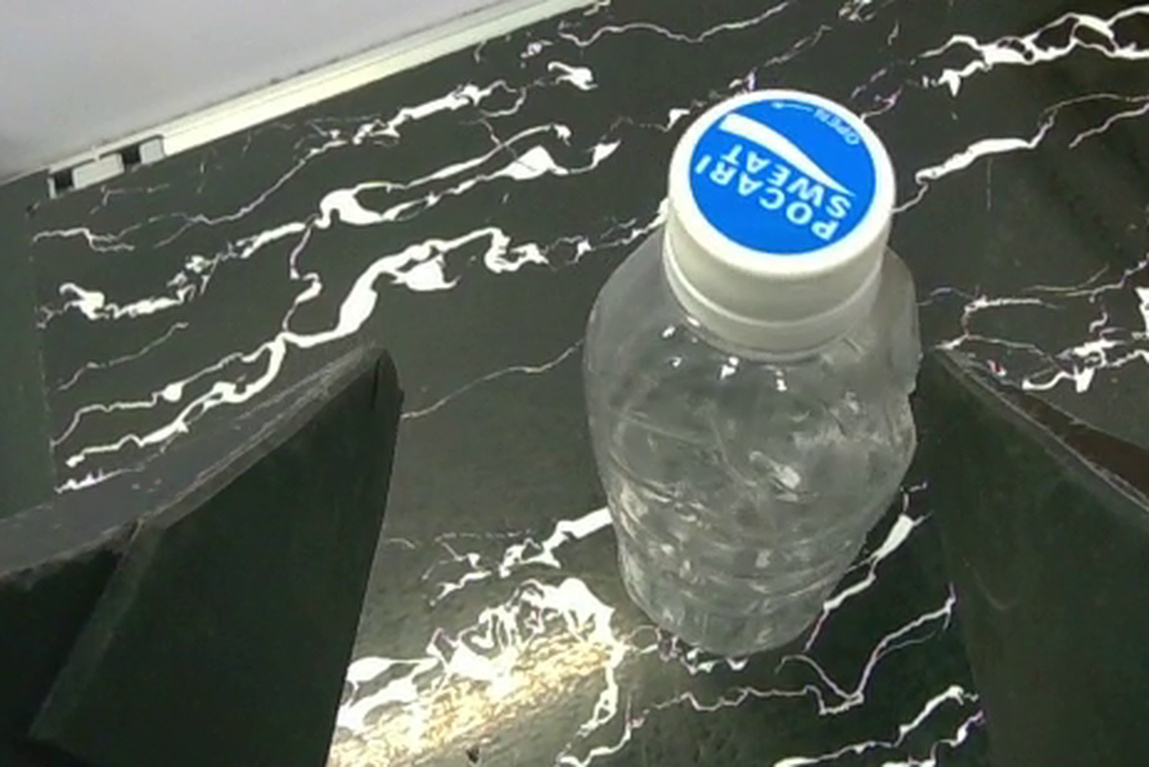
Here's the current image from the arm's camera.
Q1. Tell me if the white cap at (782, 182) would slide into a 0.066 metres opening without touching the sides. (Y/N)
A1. Y

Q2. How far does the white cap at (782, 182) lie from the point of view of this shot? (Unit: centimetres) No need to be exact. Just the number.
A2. 12

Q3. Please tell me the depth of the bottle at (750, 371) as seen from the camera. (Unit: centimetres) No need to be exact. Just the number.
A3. 15

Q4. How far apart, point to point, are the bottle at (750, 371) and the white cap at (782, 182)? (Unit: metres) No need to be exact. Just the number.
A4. 0.04

